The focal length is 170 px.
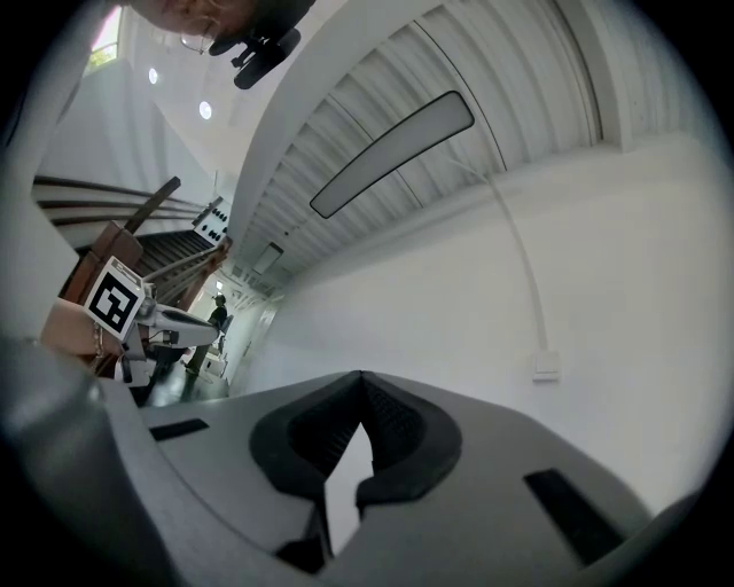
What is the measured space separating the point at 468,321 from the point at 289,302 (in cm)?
229.3

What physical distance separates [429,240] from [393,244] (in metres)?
0.321

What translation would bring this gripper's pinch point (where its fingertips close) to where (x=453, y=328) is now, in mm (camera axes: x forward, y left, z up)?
(553, -356, -105)

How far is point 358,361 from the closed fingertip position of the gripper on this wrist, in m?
0.874

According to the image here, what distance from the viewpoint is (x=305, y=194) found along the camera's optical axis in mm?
1499

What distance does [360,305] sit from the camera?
1171 mm

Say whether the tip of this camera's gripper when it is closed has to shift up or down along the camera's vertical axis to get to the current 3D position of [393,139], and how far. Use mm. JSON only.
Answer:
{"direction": "up", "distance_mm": 796}

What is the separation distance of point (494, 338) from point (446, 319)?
0.216m

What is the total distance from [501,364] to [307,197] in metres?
1.889

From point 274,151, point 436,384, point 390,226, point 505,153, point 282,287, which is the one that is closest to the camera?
point 436,384

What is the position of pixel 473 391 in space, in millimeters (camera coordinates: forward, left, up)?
(484, -354, -345)

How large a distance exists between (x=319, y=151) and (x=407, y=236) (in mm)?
981

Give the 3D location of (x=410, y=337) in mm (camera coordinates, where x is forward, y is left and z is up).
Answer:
(779, -193, -223)

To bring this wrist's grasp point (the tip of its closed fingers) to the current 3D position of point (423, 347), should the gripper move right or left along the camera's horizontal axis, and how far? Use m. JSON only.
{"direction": "right", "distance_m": 0.244}

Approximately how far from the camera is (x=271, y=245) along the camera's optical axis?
1.838m

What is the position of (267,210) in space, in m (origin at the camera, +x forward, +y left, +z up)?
(1.762, 1.188, 0.940)

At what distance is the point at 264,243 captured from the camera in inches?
92.13

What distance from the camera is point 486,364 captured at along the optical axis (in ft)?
1.646

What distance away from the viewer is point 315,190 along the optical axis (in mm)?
1450

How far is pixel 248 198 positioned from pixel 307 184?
666mm

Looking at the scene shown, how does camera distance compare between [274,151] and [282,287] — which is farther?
[282,287]

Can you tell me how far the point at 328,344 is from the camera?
117.8 cm

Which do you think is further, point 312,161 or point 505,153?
point 312,161

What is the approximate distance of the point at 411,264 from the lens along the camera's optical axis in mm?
1047

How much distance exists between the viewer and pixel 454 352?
605 mm

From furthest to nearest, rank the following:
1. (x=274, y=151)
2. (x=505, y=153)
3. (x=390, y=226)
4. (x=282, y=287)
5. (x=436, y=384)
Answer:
(x=282, y=287) > (x=390, y=226) > (x=274, y=151) > (x=505, y=153) > (x=436, y=384)

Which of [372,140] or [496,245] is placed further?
[372,140]
